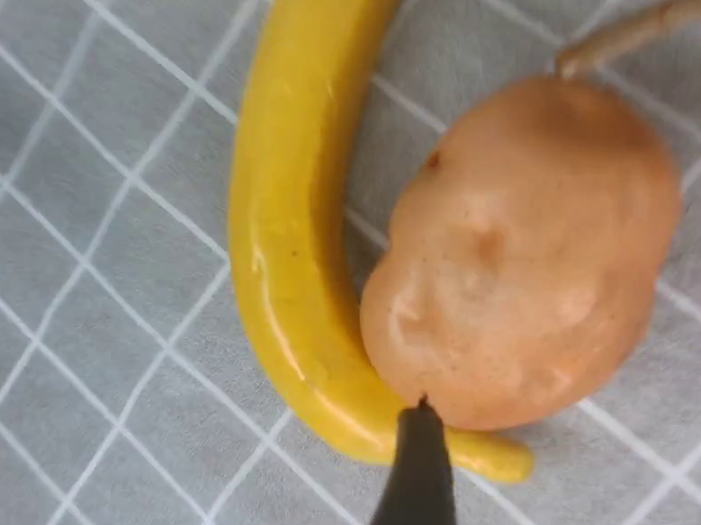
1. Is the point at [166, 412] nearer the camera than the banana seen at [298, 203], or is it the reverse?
banana seen at [298, 203]
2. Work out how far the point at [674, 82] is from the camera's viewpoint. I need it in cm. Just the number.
23.5
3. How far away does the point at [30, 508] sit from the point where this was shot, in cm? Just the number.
31.7
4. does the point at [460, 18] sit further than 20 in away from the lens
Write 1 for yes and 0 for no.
0
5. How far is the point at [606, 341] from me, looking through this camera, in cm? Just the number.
19.8
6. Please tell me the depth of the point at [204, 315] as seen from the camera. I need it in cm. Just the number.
28.9
